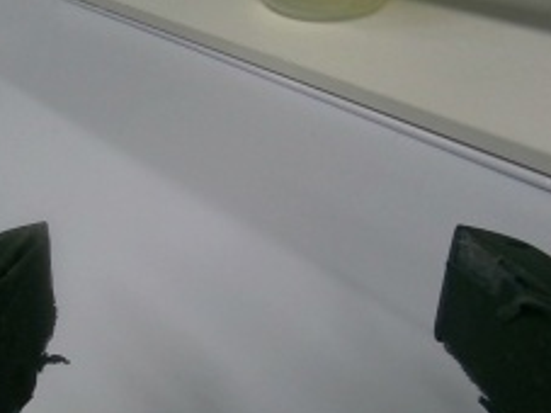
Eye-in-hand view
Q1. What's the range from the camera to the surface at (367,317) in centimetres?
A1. Approximately 17.9 centimeters.

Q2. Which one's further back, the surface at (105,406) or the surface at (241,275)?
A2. The surface at (241,275).

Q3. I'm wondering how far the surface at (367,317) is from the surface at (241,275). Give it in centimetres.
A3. Approximately 4.6 centimeters.

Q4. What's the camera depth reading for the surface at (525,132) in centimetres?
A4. Approximately 21.6 centimeters.

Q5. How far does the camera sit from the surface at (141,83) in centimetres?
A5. Approximately 28.2 centimeters.

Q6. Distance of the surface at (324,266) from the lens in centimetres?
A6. Approximately 19.4 centimeters.

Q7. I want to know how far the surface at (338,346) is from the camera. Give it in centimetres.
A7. Approximately 17.2 centimeters.

